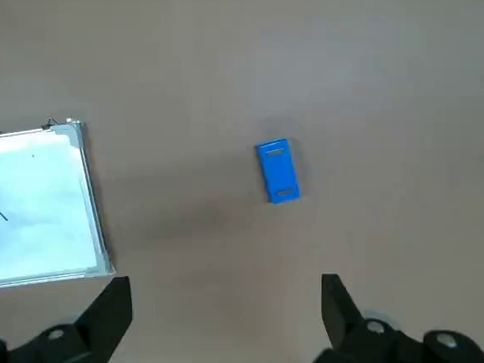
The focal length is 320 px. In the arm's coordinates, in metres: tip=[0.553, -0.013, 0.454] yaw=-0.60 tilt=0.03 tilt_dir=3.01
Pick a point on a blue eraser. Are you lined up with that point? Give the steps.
Blue eraser: at (274, 153)
Spot straight below the gripper: (250, 161)
Error right in the image ≈ 0.042 m
Error up in the image ≈ 0.018 m
Image right, in the arm's axes = (cos(yaw), sin(yaw)) = (cos(-0.60), sin(-0.60)) = (0.825, -0.565)
Image up, in the arm's axes = (-sin(yaw), cos(yaw)) = (0.565, 0.825)
Move = error right · image right + error up · image up = 0.042 · (0.825, -0.565) + 0.018 · (0.565, 0.825) = (0.045, -0.009) m
Target = tip + move = (0.553, -0.013) + (0.045, -0.009) = (0.598, -0.022) m
Length of the move = √(0.045² + (-0.009)²) = 0.046 m
Lined up (within 0.02 m)? 0.046 ≥ 0.02, so no
